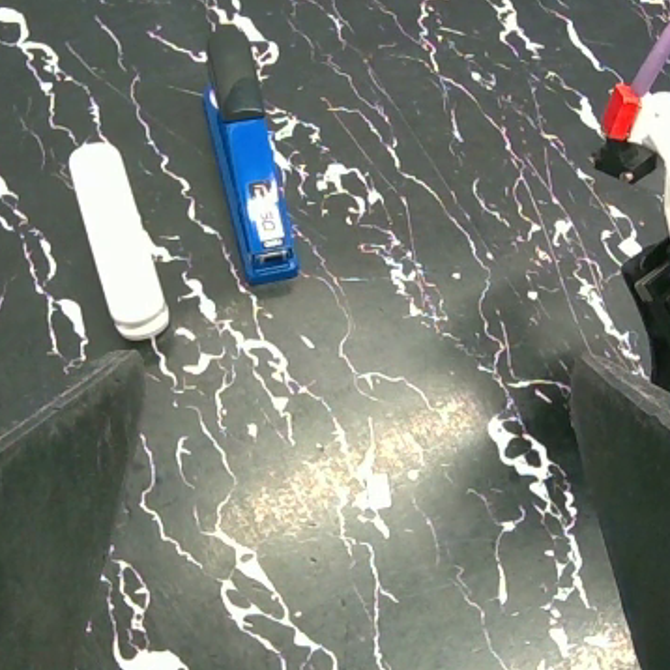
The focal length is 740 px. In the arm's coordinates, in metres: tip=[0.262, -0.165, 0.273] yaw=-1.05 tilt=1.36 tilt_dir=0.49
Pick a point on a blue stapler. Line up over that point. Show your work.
Blue stapler: at (240, 135)
Spot straight below the gripper: (292, 547)
Offset right in the image ~ -0.043 m
Offset up in the image ~ 0.218 m
Image right, in the arm's axes = (cos(yaw), sin(yaw)) = (cos(-1.05), sin(-1.05)) = (0.498, -0.867)
Image up, in the arm's axes = (-sin(yaw), cos(yaw)) = (0.867, 0.498)
Move = offset right * image right + offset up * image up = -0.043 * (0.498, -0.867) + 0.218 * (0.867, 0.498) = (0.168, 0.146) m
Goal = tip + move = (0.262, -0.165) + (0.168, 0.146) = (0.430, -0.019) m
Length of the move = sqrt(0.168**2 + 0.146**2) = 0.223 m
Lined up before the move (within 0.02 m)? 0.223 >= 0.02, so no
